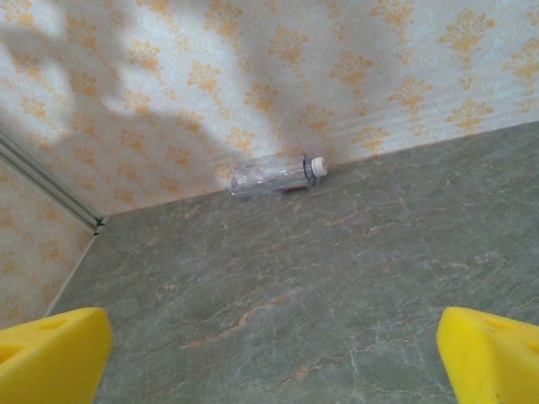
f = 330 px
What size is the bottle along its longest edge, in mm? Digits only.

184

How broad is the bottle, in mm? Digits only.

67

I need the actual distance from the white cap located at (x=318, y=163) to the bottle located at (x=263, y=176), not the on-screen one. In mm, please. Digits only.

106

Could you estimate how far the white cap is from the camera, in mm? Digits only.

539

